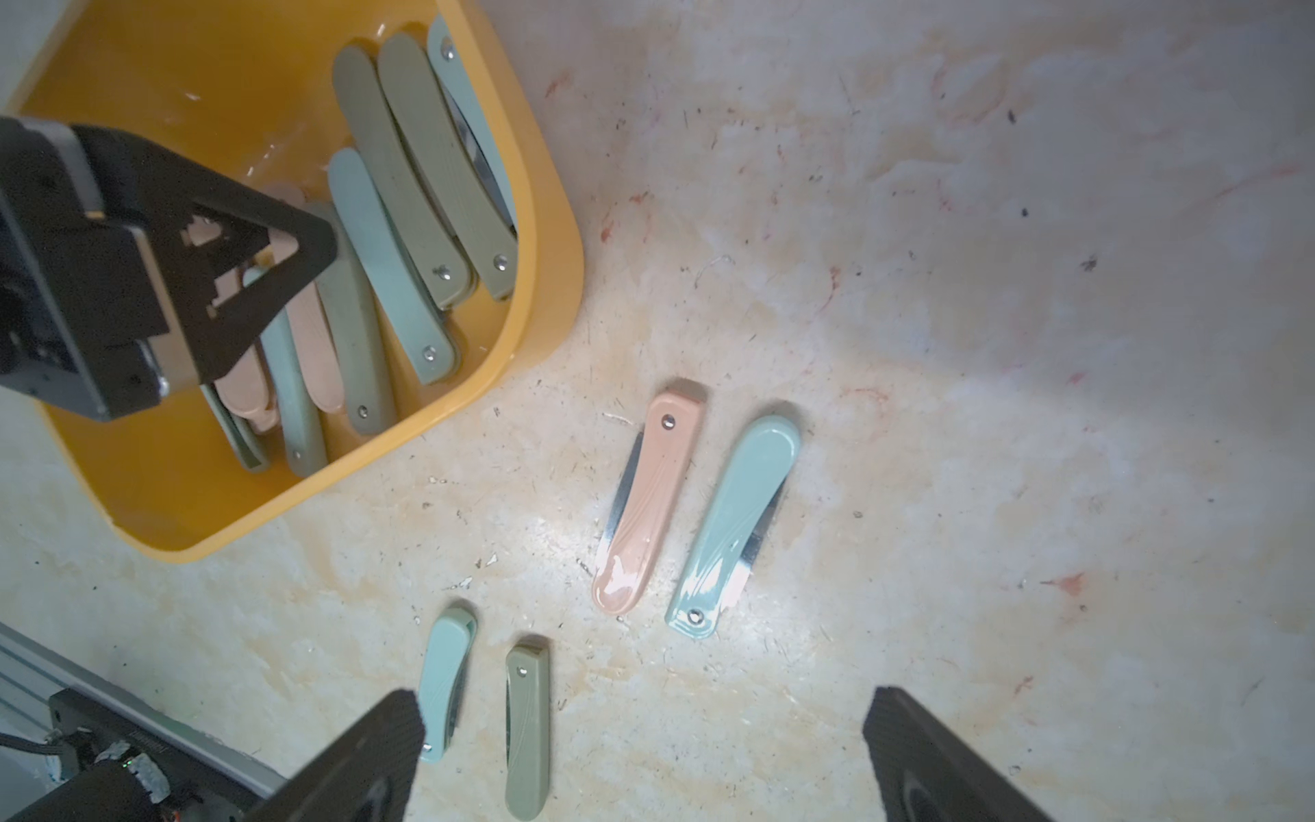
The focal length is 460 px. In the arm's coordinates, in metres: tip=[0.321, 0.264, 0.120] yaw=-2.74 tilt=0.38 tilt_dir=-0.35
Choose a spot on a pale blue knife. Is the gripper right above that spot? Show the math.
Pale blue knife: pixel (733, 518)
Spot straight below the gripper: (719, 518)
Error right in the image ~ 0.006 m
Error up in the image ~ 0.001 m
Image right, in the arm's axes = (cos(yaw), sin(yaw)) = (cos(-2.74), sin(-2.74)) = (-0.920, -0.391)
Image up, in the arm's axes = (-sin(yaw), cos(yaw)) = (0.391, -0.920)
Move = error right * image right + error up * image up = 0.006 * (-0.920, -0.391) + 0.001 * (0.391, -0.920) = (-0.005, -0.003) m
Target = tip + move = (0.321, 0.264) + (-0.005, -0.003) = (0.316, 0.261) m
Distance to move = sqrt((-0.005)**2 + (-0.003)**2) = 0.006 m
Lined up (within 0.02 m)? 0.006 < 0.02, so yes
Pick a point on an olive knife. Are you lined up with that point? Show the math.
Olive knife: pixel (528, 727)
Spot straight below the gripper: (719, 518)
Error right in the image ~ -0.093 m
Error up in the image ~ -0.118 m
Image right, in the arm's axes = (cos(yaw), sin(yaw)) = (cos(-2.74), sin(-2.74)) = (-0.920, -0.391)
Image up, in the arm's axes = (-sin(yaw), cos(yaw)) = (0.391, -0.920)
Move = error right * image right + error up * image up = -0.093 * (-0.920, -0.391) + (-0.118) * (0.391, -0.920) = (0.039, 0.145) m
Target = tip + move = (0.321, 0.264) + (0.039, 0.145) = (0.360, 0.409) m
Distance to move = sqrt(0.039**2 + 0.145**2) = 0.150 m
Lined up (within 0.02 m)? 0.150 >= 0.02, so no
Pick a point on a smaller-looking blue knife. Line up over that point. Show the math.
Smaller-looking blue knife: pixel (445, 677)
Spot straight below the gripper: (719, 518)
Error right in the image ~ -0.141 m
Error up in the image ~ -0.100 m
Image right, in the arm's axes = (cos(yaw), sin(yaw)) = (cos(-2.74), sin(-2.74)) = (-0.920, -0.391)
Image up, in the arm's axes = (-sin(yaw), cos(yaw)) = (0.391, -0.920)
Move = error right * image right + error up * image up = -0.141 * (-0.920, -0.391) + (-0.100) * (0.391, -0.920) = (0.091, 0.147) m
Target = tip + move = (0.321, 0.264) + (0.091, 0.147) = (0.412, 0.411) m
Distance to move = sqrt(0.091**2 + 0.147**2) = 0.173 m
Already lined up (within 0.02 m)? 0.173 >= 0.02, so no
